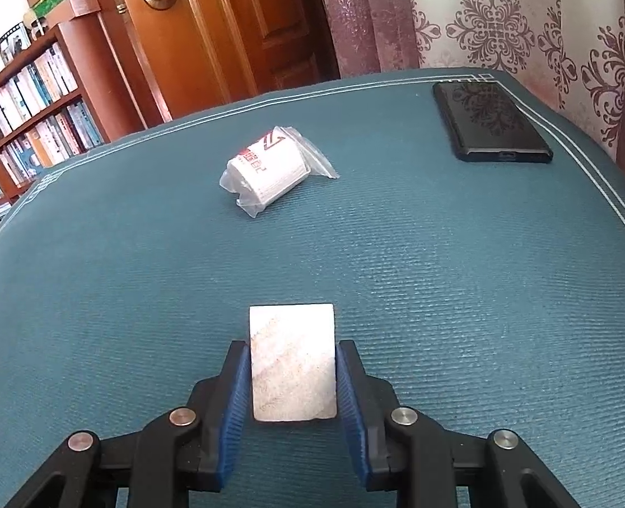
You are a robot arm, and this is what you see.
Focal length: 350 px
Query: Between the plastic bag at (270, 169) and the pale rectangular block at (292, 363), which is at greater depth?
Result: plastic bag
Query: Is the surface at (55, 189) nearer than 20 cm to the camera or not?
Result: nope
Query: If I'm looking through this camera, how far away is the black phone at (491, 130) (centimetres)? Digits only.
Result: 23.2
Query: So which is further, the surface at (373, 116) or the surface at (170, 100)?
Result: surface at (170, 100)
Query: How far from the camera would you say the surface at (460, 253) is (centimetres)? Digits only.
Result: 16.3
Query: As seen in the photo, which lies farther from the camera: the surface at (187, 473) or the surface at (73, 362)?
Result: surface at (73, 362)
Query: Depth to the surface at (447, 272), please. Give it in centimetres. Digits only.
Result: 15.7
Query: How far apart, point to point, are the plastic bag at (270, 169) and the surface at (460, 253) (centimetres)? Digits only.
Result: 11.4
